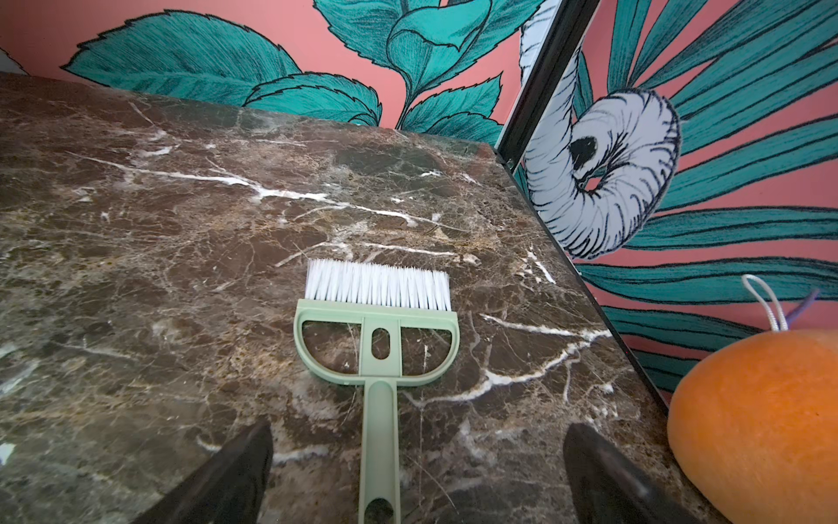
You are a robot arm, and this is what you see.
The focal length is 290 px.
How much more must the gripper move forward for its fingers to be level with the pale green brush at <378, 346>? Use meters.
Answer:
Around 0.090 meters forward.
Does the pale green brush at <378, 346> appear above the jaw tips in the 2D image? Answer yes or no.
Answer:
Yes.
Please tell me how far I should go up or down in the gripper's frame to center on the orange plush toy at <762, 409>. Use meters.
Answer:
In the end effector's frame, the vertical correction needed to align with the orange plush toy at <762, 409> is 0.036 meters down.
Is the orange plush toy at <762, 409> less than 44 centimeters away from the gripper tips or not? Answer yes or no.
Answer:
Yes
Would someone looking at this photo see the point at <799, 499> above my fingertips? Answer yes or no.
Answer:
No.
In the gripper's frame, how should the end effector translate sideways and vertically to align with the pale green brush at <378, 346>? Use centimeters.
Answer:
Move 2.2 centimeters to the left and 3.9 centimeters down.
